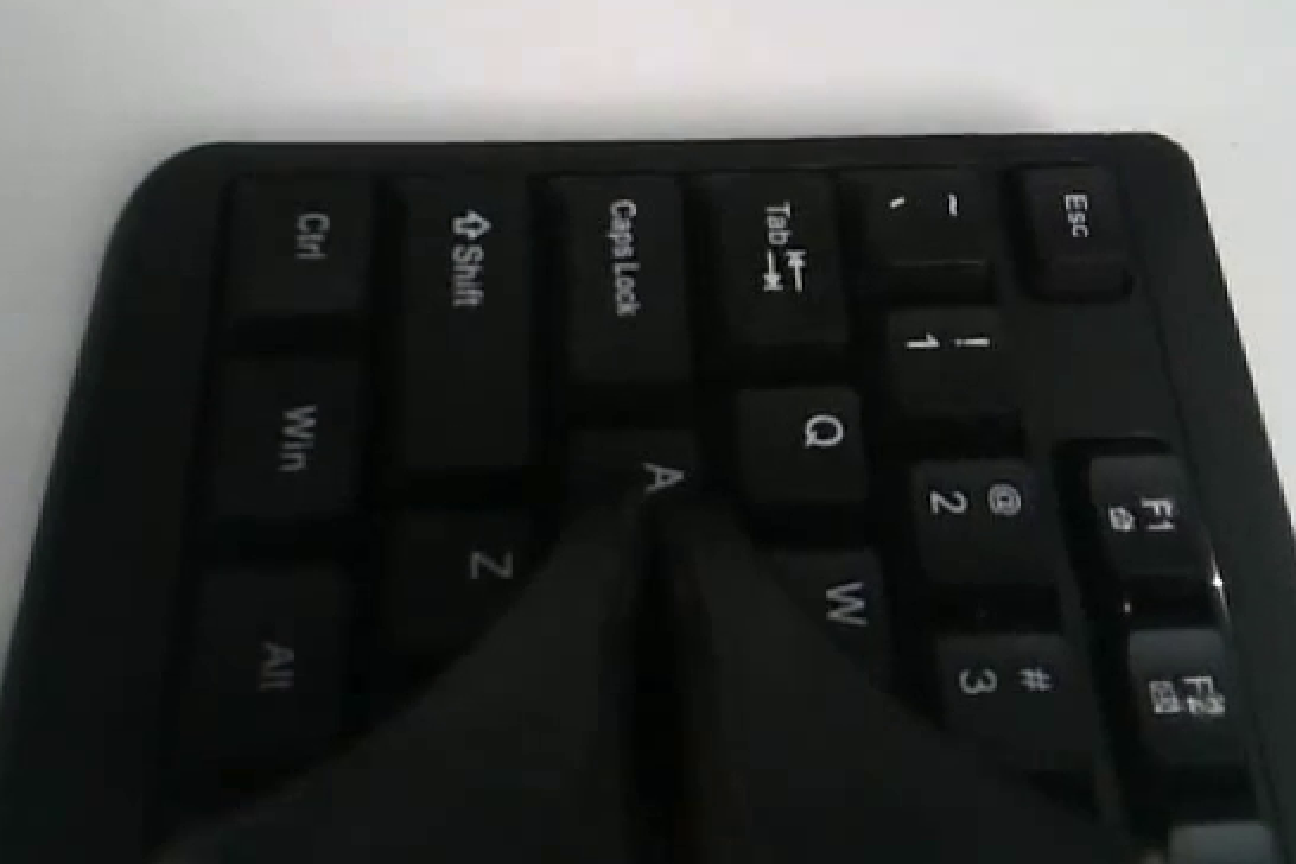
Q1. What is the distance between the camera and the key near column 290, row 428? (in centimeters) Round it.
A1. approximately 13 cm

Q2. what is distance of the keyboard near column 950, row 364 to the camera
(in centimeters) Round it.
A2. approximately 14 cm

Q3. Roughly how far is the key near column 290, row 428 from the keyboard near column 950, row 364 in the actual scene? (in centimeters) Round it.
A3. approximately 8 cm

